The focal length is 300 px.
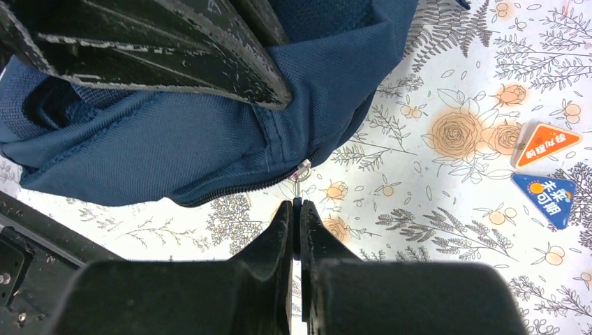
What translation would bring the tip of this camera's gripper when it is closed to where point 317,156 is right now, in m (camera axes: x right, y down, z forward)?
(0.010, -0.026, 0.007)

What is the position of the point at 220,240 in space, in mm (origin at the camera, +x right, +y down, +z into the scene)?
(-82, 72, 313)

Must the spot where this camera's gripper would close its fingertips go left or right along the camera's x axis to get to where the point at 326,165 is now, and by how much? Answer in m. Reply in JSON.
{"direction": "right", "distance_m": 0.027}

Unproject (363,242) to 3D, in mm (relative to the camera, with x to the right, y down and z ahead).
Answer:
(58, 65, 274)

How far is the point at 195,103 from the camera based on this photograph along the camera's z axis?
122 mm

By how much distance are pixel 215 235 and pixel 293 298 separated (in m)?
0.241

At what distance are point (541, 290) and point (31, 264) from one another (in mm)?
550

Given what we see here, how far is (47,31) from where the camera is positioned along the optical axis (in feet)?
0.263

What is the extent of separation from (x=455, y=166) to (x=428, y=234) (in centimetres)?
6.3

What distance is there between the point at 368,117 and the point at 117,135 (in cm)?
22.0

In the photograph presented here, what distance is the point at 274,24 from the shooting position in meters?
0.104

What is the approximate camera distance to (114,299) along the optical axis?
0.104 feet

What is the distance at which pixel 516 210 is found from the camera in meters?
0.244

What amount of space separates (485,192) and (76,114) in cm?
28.8

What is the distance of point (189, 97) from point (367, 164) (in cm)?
19.7

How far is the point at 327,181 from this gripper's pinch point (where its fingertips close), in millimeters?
145

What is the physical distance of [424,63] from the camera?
283mm

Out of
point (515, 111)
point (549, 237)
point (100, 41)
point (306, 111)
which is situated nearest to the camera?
point (100, 41)

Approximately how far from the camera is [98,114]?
5.09 inches

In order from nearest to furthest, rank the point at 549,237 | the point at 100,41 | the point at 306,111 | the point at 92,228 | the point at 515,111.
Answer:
1. the point at 100,41
2. the point at 306,111
3. the point at 549,237
4. the point at 515,111
5. the point at 92,228

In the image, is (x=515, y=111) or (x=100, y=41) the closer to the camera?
(x=100, y=41)

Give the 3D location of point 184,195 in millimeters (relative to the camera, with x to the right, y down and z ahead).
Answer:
(-56, 12, 147)

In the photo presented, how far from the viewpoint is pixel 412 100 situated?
28.1cm

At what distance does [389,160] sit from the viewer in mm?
278

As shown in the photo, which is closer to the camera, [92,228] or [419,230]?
[419,230]

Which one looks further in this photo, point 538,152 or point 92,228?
point 92,228

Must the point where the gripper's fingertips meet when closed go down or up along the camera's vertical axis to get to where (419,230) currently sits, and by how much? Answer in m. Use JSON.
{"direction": "down", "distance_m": 0.034}
